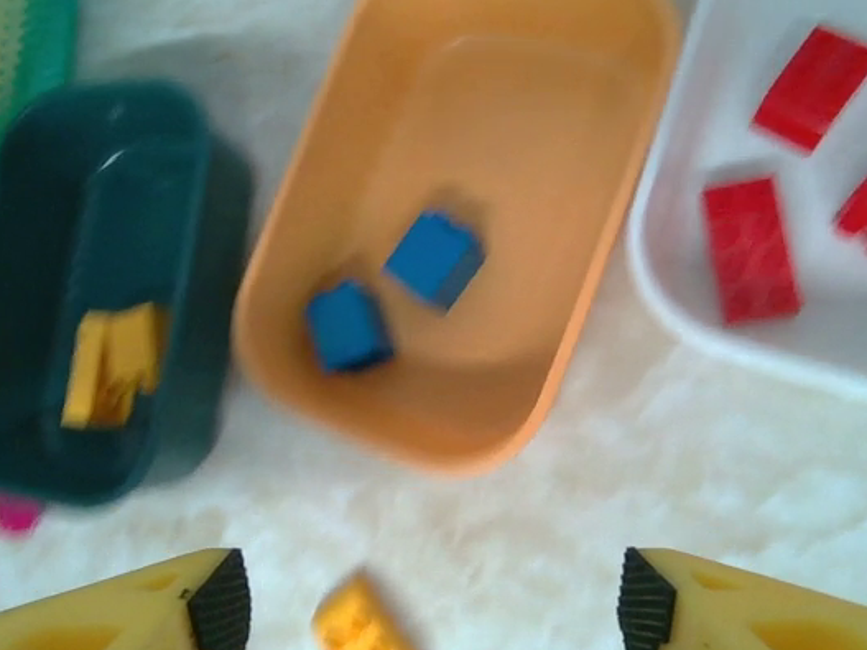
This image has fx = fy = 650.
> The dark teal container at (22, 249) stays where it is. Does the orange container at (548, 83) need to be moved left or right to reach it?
Left
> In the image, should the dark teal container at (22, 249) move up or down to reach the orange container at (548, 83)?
Up
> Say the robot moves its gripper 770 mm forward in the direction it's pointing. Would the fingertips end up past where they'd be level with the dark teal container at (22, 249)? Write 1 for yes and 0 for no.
1
